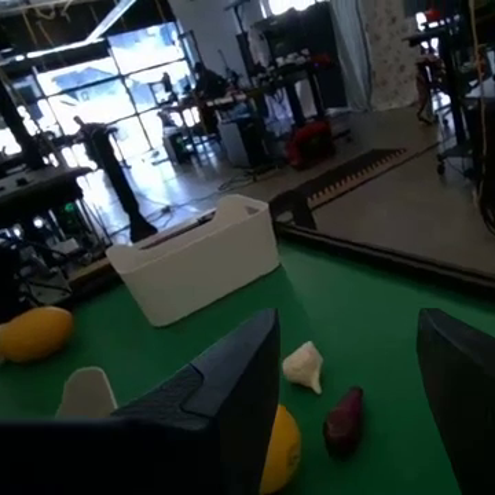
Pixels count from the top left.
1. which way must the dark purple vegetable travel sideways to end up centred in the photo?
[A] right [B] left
[B] left
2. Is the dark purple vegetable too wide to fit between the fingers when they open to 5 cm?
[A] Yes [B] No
[B] No
